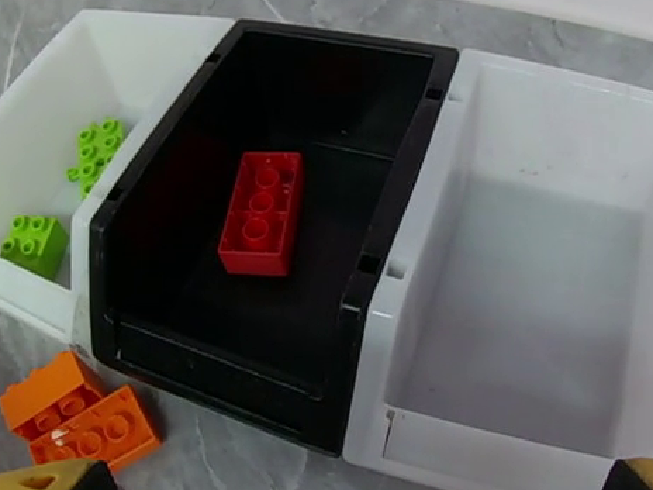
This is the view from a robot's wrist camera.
How wide is the red lego @ x=259, y=235, for grasping purposes? I need it in inches. -> 1.4 inches.
Now determine: the small green brick @ x=35, y=244 or the orange lego @ x=59, y=389, which is farther from the camera? -> The small green brick.
Compute the norm of the vector from the orange lego @ x=59, y=389 to the black container @ x=270, y=327. I need it in inches. -> 4.2 inches.
Next, the distance between the red lego @ x=259, y=235 and the small green brick @ x=35, y=244. I need it in inches. -> 5.2 inches.
From the camera, how far is the red lego @ x=259, y=235? I need it in inches. -> 11.3 inches.
Where along the depth axis is the black container, counting from the camera? I need it in inches. -> 10.9 inches.
